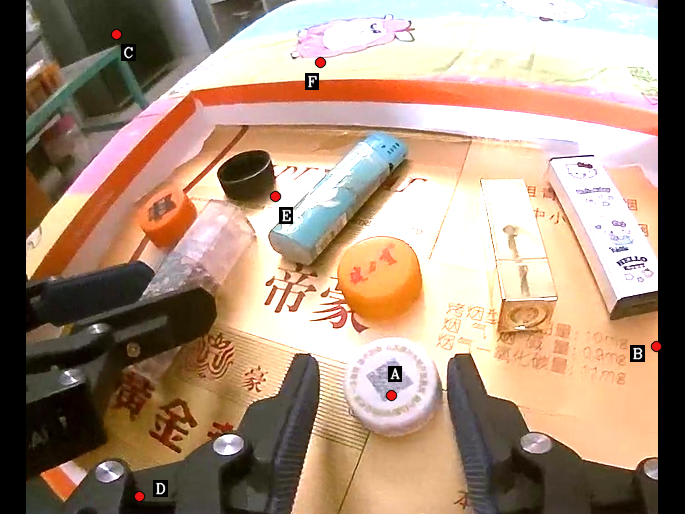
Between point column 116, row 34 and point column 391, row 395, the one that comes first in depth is point column 391, row 395.
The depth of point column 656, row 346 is one hundred nine millimetres.
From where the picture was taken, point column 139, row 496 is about sixty-six millimetres away.
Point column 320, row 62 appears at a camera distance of three hundred fifteen millimetres.
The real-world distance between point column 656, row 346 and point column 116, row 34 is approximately two thousand eight hundred nineteen millimetres.
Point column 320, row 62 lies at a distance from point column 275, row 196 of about one hundred seventy-one millimetres.
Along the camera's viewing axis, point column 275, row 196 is two hundred three millimetres out.
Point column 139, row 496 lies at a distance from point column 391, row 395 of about seventy-five millimetres.
